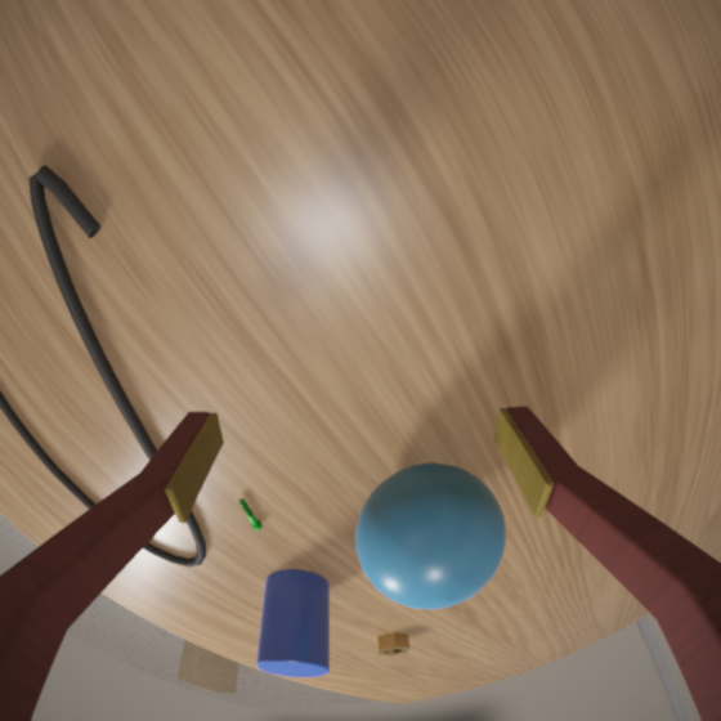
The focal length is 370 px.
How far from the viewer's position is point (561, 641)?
1.129 feet

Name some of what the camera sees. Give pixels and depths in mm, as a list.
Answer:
- bolt [251, 515]: 154 mm
- nut [393, 643]: 237 mm
- ball [430, 536]: 102 mm
- cylinder [295, 625]: 153 mm

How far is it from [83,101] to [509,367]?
0.173 meters

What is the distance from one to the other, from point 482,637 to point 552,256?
35.3 centimetres

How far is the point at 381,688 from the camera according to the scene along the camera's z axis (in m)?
0.376

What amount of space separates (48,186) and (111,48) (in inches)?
1.90

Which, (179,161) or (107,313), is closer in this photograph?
(179,161)

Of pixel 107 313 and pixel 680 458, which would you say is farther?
pixel 680 458

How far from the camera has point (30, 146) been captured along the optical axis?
0.075 meters

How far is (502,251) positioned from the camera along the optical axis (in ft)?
0.346

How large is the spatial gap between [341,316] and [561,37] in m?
0.117

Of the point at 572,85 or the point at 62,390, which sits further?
the point at 62,390

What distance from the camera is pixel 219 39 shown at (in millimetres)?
70

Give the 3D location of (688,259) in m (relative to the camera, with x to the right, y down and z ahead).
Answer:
(0.135, -0.042, 0.106)

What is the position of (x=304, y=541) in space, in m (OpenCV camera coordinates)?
(-0.028, 0.091, 0.170)

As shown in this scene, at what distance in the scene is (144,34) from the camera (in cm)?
6.5

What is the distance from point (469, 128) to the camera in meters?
0.087

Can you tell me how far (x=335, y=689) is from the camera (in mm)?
372
